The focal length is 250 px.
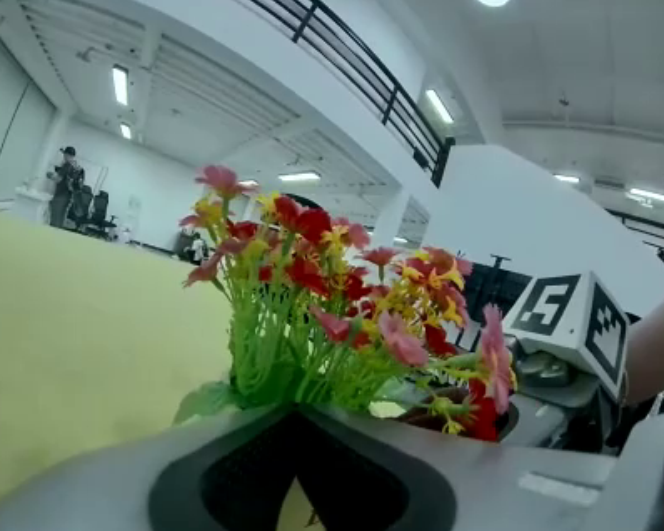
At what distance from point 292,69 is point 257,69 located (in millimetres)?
329

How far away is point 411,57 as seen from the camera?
3.405 m

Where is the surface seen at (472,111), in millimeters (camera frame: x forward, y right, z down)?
(4516, 2930, -3130)

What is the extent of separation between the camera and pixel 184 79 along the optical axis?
8.058 ft

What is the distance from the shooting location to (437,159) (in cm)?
419.0

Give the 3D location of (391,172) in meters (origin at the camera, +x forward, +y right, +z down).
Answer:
(3.172, 0.773, -1.187)

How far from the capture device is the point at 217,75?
2346 millimetres

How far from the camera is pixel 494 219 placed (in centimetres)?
328.0

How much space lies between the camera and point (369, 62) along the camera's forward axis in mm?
2754

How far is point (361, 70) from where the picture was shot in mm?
2688

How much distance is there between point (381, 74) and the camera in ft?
9.580

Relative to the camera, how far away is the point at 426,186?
3725 millimetres

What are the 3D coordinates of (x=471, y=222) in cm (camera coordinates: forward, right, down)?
(348.4, 201.3, -62.1)
